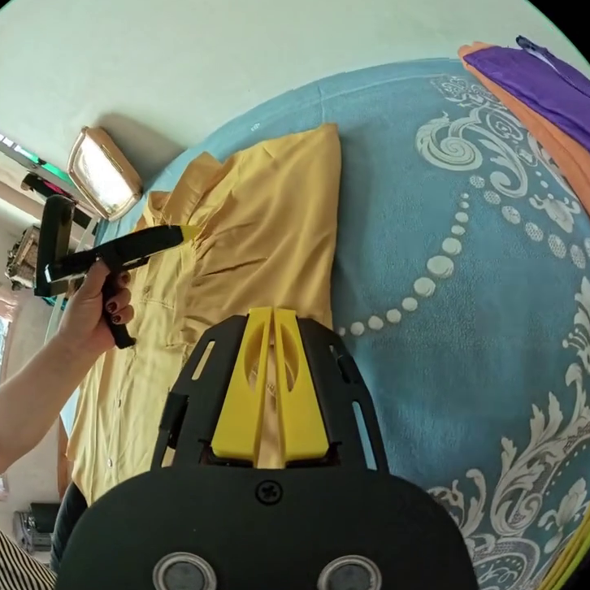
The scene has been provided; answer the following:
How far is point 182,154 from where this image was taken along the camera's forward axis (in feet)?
1.751

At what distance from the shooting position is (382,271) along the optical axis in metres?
0.157

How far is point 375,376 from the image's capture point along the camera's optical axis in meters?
0.131

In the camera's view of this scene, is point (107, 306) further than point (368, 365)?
Yes

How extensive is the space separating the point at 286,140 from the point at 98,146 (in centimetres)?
63.5

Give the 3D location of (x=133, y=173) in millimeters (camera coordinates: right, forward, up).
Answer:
(-492, 545, 398)

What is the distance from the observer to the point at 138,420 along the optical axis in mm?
217

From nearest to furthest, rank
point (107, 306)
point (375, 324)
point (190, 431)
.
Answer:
point (190, 431) → point (375, 324) → point (107, 306)

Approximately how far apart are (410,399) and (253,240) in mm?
194

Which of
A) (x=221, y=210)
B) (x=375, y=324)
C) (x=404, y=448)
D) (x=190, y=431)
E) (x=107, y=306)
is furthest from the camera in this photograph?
(x=221, y=210)

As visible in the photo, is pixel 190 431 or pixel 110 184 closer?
pixel 190 431

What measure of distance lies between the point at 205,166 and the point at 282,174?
0.548 ft

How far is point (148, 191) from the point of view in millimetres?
573

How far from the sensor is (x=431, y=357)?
0.121 metres

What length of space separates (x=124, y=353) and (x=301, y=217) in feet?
1.096

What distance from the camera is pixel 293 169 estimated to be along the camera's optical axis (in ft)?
0.754

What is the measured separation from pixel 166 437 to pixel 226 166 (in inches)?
14.68

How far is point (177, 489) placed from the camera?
0.118ft

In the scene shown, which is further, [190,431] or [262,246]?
[262,246]

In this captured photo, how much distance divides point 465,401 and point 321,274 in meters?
0.125

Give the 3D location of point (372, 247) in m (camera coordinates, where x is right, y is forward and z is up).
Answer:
(0.060, 0.169, 0.037)

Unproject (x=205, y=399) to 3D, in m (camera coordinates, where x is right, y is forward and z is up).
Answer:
(-0.029, 0.066, -0.034)

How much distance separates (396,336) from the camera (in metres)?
0.136
